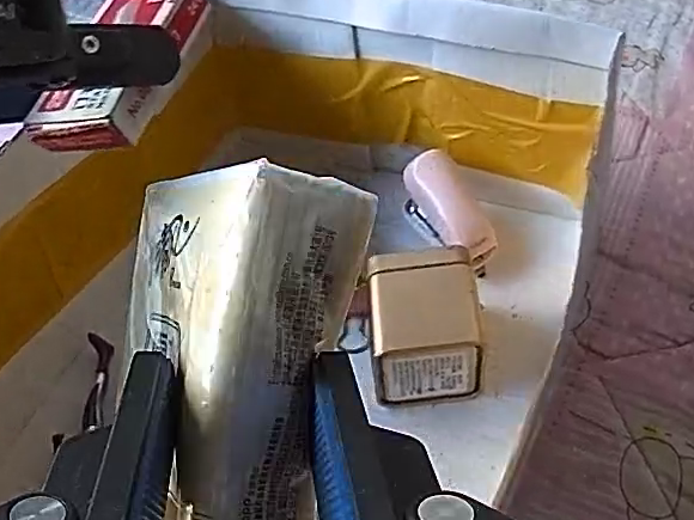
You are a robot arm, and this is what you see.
Estimate the distance that separates the red-and-white box at (68, 120) and the small beige box at (427, 341). Report lengths in millimeters. Just the number. 160
Estimate the small beige box at (427, 341)'s real width, not how big it looks in the image. Report lengths in millimeters. Just the number. 43
real length of the small beige box at (427, 341) (millimeters)? Just the number. 65
